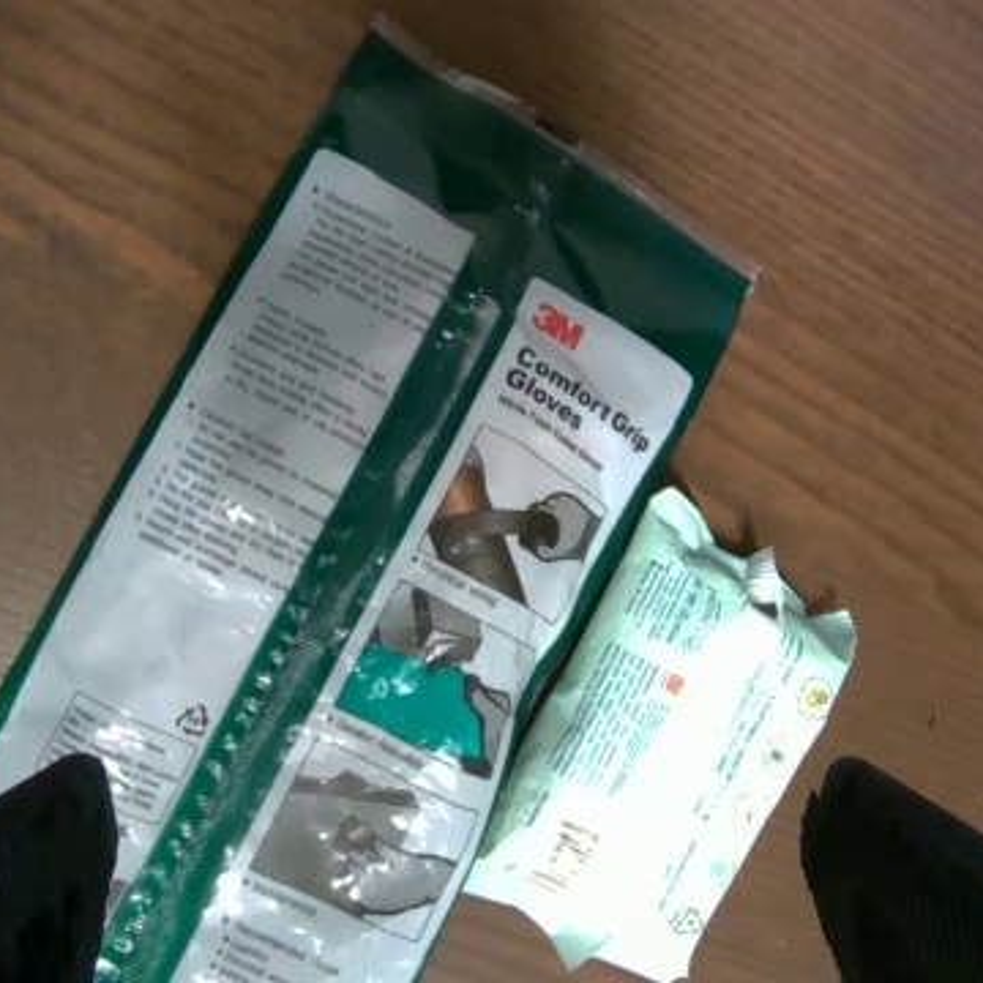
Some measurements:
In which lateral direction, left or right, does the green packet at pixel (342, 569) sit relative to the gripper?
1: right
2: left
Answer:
2
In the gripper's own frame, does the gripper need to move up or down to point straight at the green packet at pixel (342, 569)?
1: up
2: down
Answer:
2
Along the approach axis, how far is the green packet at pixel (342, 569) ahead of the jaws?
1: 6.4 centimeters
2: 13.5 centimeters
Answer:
2
